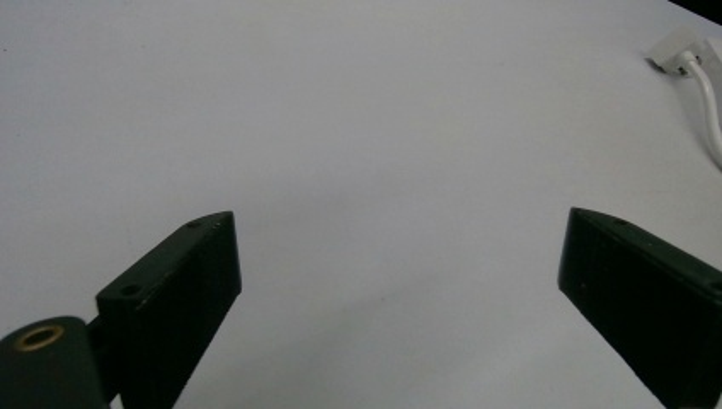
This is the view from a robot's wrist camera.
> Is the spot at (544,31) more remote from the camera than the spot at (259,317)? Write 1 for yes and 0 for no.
1
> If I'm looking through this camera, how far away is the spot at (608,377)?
14.7 centimeters
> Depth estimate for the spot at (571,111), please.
28.4 centimeters
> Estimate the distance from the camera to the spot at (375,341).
14.3 centimeters
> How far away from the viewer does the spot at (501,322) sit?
15.6 centimeters
